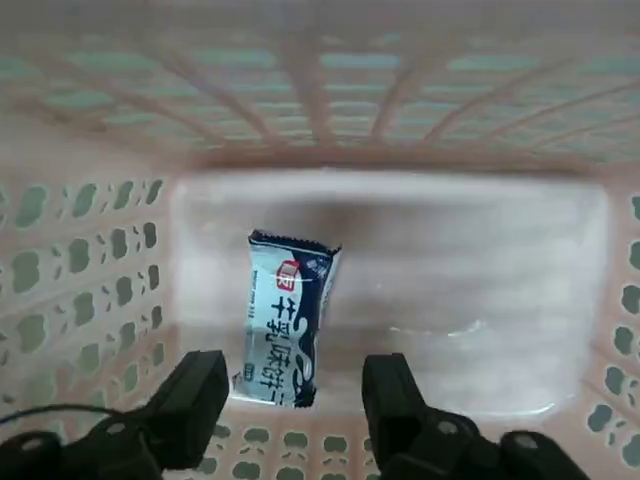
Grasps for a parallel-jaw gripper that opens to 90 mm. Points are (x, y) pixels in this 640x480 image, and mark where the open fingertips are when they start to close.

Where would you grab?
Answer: [[232, 307], [341, 327]]

